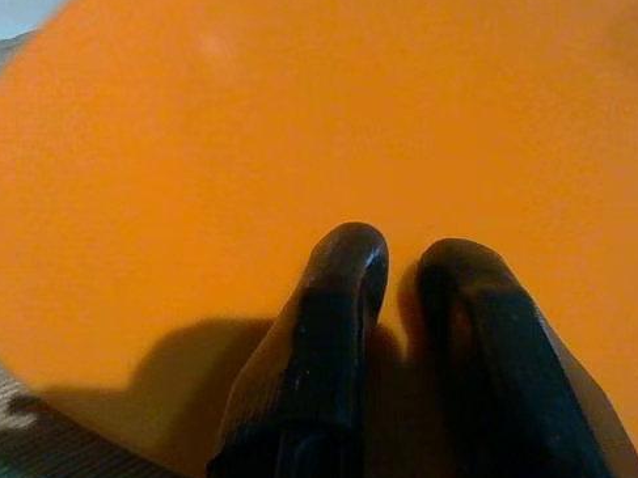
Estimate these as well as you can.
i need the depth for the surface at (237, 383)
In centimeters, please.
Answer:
about 7.0 cm
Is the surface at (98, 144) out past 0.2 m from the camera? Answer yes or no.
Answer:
no
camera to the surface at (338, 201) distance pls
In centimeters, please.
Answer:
about 12.3 cm
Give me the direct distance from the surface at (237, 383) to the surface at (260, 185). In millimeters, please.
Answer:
about 68 mm
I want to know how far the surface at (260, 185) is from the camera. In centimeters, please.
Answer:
about 13.0 cm
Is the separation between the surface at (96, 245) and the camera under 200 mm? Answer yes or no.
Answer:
yes
